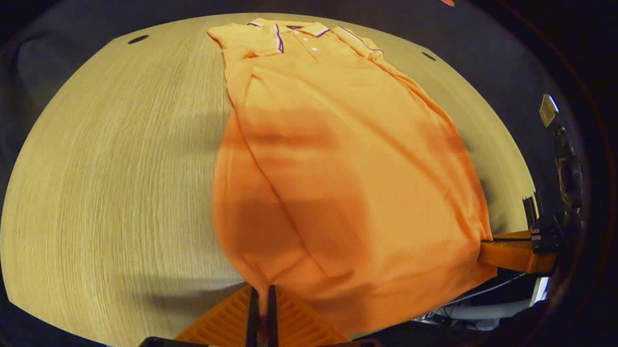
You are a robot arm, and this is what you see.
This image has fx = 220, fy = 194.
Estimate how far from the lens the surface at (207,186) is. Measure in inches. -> 6.5 inches
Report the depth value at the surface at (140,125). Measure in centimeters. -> 18.0 centimeters
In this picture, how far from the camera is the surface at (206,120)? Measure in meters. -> 0.198 meters
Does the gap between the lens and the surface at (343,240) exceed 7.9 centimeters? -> Yes
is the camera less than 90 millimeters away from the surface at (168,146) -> No
